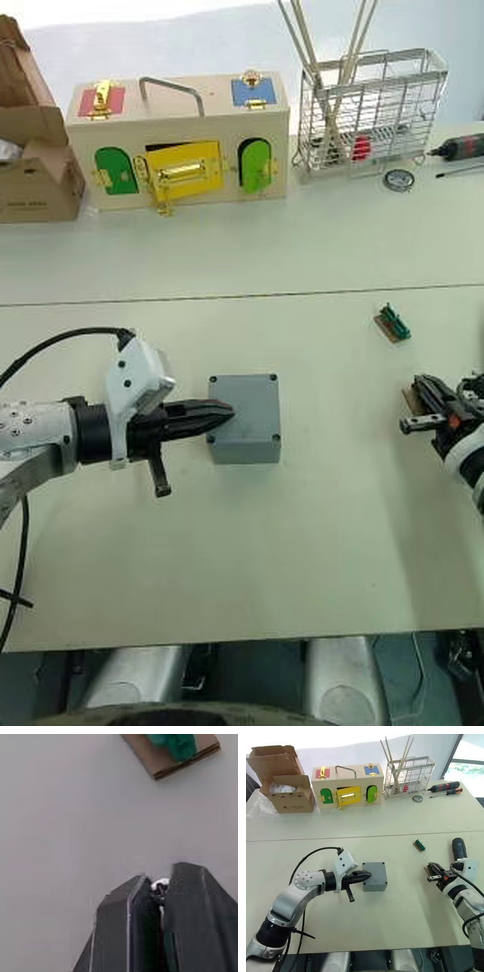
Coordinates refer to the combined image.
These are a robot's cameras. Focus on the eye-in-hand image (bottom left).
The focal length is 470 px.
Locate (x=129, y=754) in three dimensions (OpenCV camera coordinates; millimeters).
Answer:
(3, -33, 156)

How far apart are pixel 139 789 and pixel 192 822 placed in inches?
0.93

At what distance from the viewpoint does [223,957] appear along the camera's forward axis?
6.3cm

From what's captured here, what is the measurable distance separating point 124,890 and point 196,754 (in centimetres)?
6.0

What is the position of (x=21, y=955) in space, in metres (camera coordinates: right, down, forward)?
(-0.025, 0.027, 0.120)

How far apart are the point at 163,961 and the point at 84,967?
0.01 meters

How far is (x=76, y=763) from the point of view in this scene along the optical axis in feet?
0.53

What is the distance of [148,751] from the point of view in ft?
0.49

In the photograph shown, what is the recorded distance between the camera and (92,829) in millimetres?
141

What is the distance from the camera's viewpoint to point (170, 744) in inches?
5.55

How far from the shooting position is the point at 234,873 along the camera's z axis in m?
0.12

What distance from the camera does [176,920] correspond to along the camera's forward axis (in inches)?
2.97

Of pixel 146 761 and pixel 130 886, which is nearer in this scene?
pixel 130 886

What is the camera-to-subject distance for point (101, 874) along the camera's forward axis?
128 mm

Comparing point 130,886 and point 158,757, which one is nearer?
point 130,886

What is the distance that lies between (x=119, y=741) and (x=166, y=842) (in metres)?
0.05
